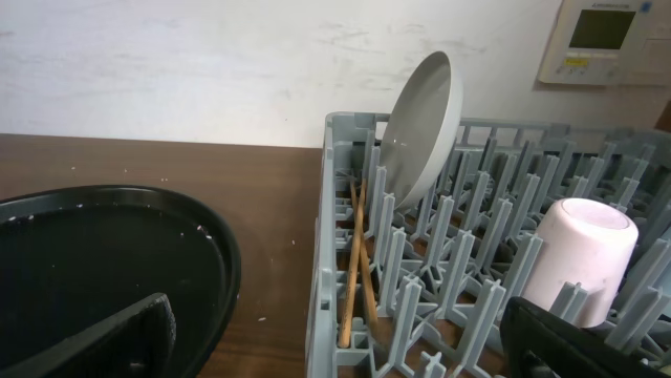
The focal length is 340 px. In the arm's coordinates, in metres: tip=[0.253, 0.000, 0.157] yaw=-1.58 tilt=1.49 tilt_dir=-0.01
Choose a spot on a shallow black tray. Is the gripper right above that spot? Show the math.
Shallow black tray: at (106, 245)
Going straight down, the gripper lands: below the picture
Error right in the picture ≈ -0.238 m
Error up in the picture ≈ 0.217 m
Picture right, in the arm's axes = (cos(yaw), sin(yaw)) = (cos(-1.58), sin(-1.58)) = (-0.009, -1.000)
Picture up, in the arm's axes = (-sin(yaw), cos(yaw)) = (1.000, -0.009)
Move = error right × picture right + error up × picture up = -0.238 × (-0.009, -1.000) + 0.217 × (1.000, -0.009) = (0.219, 0.236) m
Goal = tip + move = (0.253, 0.000) + (0.219, 0.236) = (0.472, 0.236) m
Distance to move = √(0.219² + 0.236²) = 0.322 m
Lined up (within 0.02 m)? 0.322 ≥ 0.02, so no
